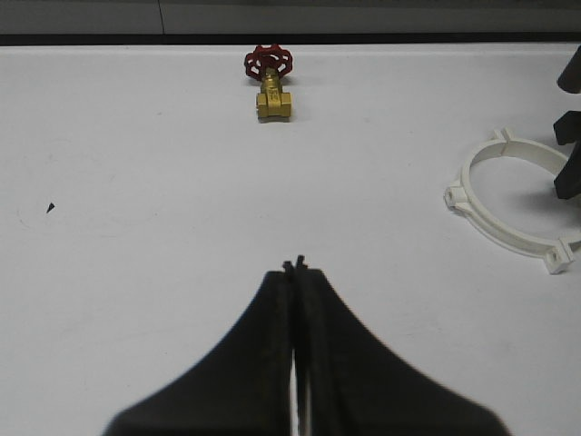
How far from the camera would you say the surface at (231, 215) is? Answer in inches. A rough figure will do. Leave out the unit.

15

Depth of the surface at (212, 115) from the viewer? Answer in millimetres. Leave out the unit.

458

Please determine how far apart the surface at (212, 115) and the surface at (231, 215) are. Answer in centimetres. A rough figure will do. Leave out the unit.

13

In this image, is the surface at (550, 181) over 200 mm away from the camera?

yes

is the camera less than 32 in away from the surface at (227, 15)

yes

